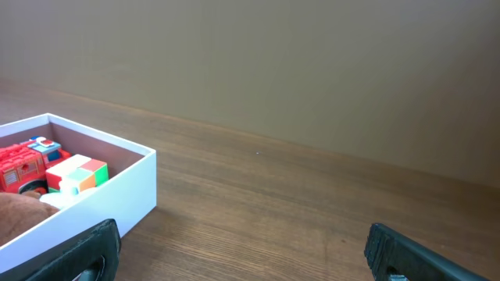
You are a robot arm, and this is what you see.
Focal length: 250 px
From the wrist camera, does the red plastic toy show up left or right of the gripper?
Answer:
left
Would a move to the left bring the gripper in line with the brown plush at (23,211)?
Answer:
yes
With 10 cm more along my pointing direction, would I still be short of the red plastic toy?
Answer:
yes
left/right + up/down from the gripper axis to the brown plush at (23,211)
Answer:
20.0 cm to the left / 8.0 cm down
